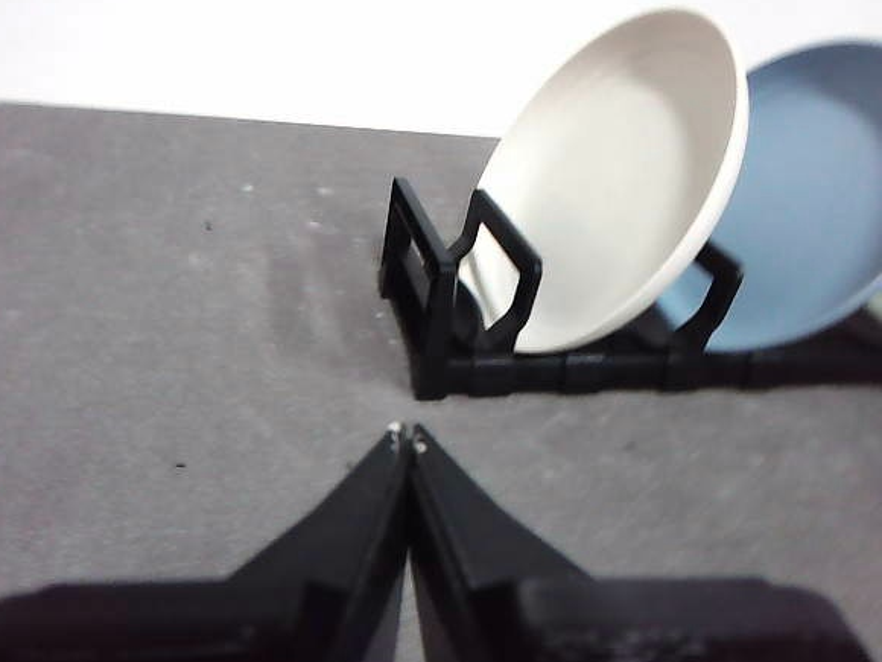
For horizontal centring in the photo, must the yellow plate seen at (616, 177) travel left or right?

left

Toward which side of the frame must the yellow plate seen at (616, 177) be moved to get to the blue plate seen at (806, 201)? Say left or right.

right

